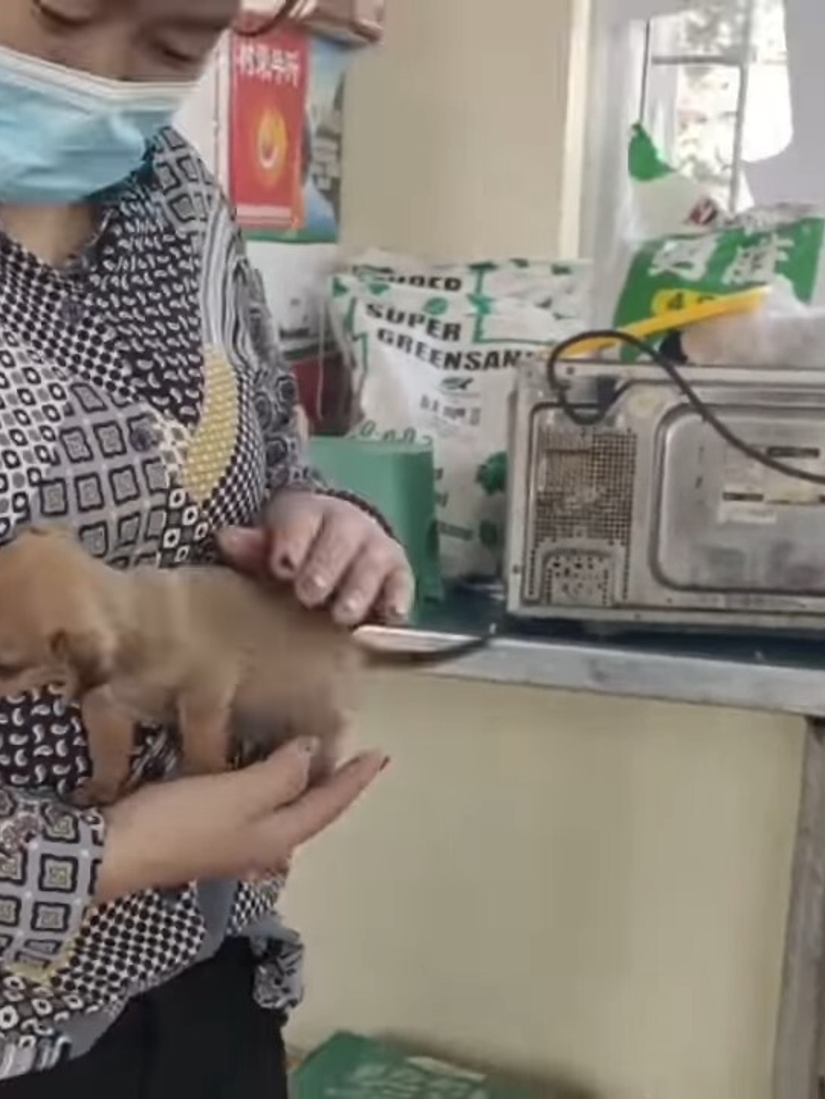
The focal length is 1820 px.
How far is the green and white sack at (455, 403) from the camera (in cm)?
137.0
